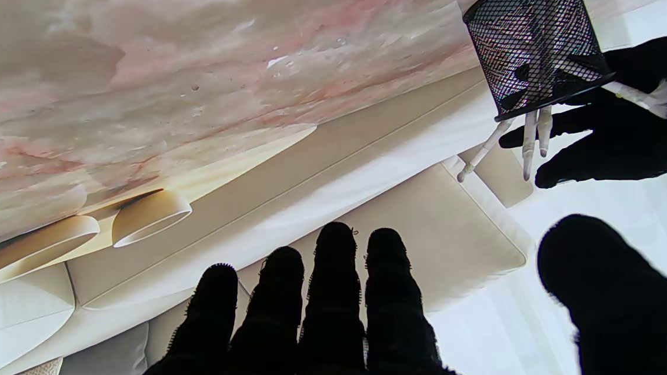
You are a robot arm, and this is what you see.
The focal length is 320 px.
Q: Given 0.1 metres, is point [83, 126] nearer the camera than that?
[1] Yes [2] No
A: 2
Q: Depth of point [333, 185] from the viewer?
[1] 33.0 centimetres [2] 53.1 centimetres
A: 2
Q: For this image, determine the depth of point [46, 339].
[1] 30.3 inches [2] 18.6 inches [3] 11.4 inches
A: 2
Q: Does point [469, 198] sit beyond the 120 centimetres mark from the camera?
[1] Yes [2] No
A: 2
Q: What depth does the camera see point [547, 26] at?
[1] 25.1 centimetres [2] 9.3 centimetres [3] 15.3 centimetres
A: 1
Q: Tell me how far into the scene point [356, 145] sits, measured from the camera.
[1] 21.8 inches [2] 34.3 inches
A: 1
